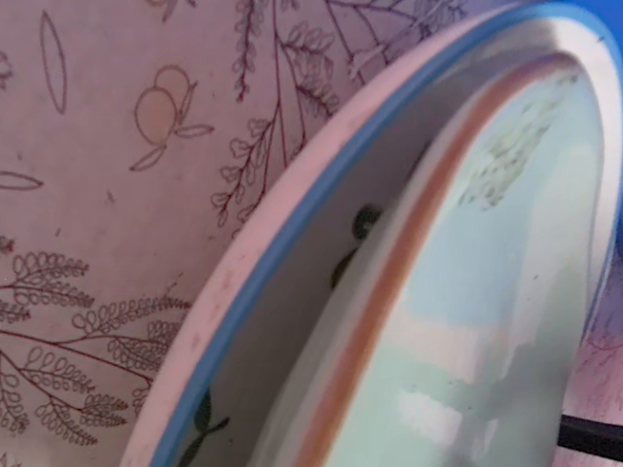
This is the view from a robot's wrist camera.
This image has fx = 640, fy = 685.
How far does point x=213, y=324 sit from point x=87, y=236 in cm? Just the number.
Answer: 4.1
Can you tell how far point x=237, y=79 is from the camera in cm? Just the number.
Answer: 13.2
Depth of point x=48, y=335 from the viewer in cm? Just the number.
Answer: 11.5
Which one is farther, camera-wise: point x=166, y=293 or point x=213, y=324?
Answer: point x=166, y=293
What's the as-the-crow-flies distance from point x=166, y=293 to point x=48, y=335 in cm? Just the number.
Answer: 2.7
